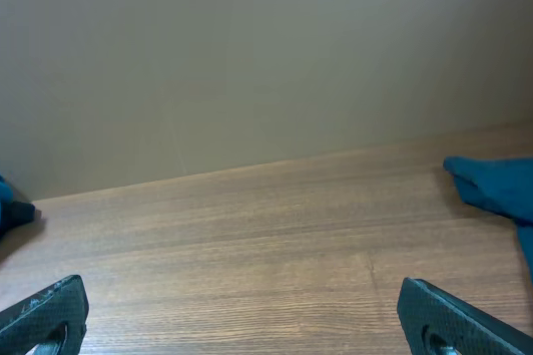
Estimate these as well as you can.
1. In which lateral direction, left or right, does the dull-blue garment located at (521, 189) sit relative to the gripper?
Right.
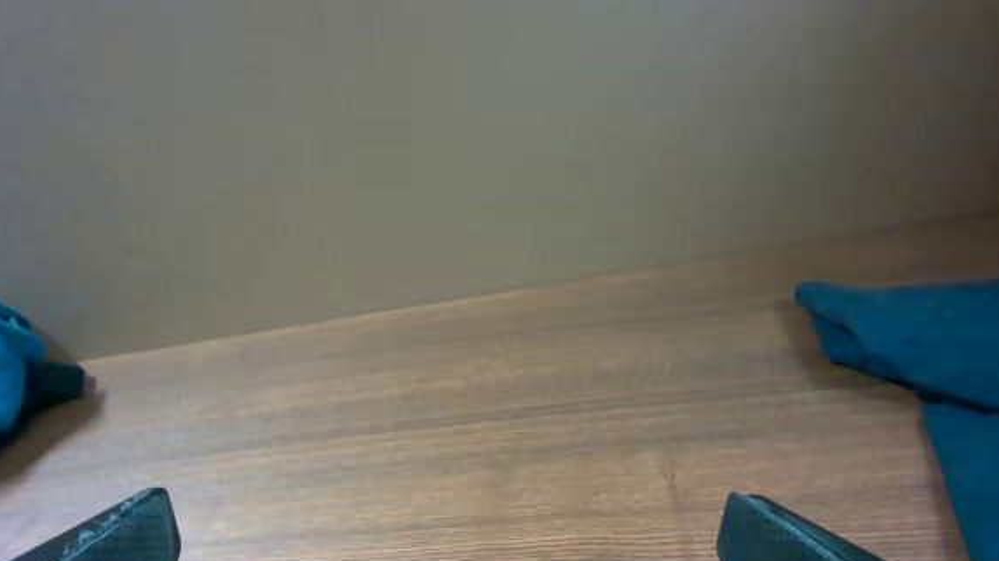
2. In which lateral direction, left or right, does the dull-blue garment located at (930, 337) sit relative to the gripper?
Right.
